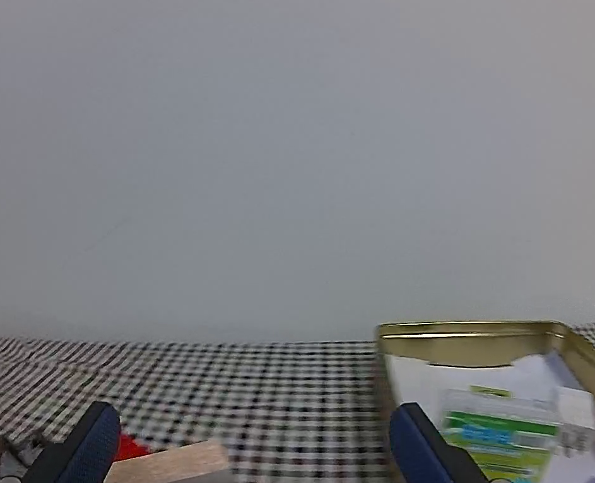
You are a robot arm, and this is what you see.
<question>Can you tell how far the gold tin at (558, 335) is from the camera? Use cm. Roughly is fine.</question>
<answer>That's 31 centimeters.</answer>
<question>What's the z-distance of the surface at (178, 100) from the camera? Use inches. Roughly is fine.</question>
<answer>The surface at (178, 100) sits about 15 inches away.</answer>
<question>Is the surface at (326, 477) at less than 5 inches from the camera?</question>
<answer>no</answer>
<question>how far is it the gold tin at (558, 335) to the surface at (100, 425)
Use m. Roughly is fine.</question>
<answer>Around 0.38 meters, point to point.</answer>
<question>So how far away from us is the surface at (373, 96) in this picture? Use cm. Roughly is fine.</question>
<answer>Depth: 37 centimeters.</answer>
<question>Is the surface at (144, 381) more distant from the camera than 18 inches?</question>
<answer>no</answer>
